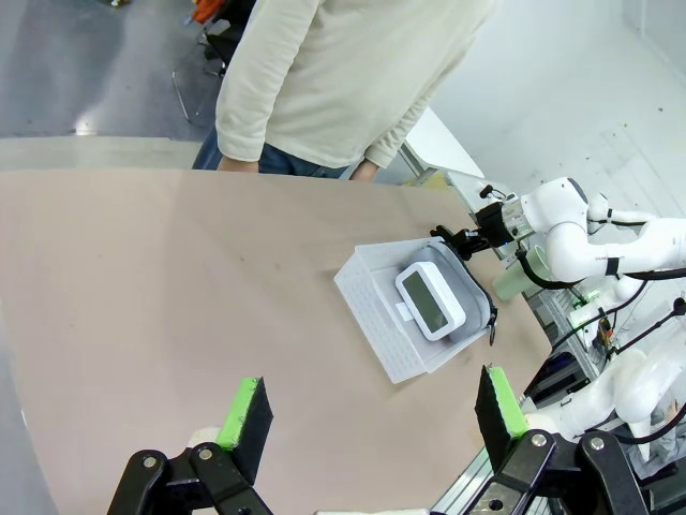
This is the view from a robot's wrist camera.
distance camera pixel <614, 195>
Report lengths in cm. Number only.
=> 251.8
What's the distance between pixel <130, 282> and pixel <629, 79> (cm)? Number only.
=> 333.7
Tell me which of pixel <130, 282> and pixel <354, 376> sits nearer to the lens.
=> pixel <130, 282>
